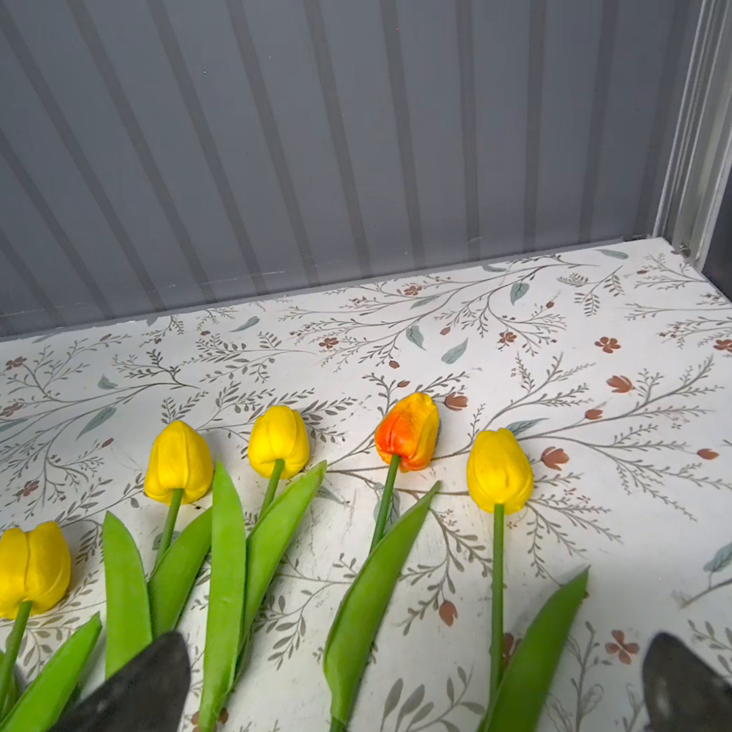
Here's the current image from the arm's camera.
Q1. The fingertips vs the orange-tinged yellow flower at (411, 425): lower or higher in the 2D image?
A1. lower

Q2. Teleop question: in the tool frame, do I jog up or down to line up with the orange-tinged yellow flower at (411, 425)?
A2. down

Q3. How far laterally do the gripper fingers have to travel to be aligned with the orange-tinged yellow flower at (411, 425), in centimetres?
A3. 0.7 cm left

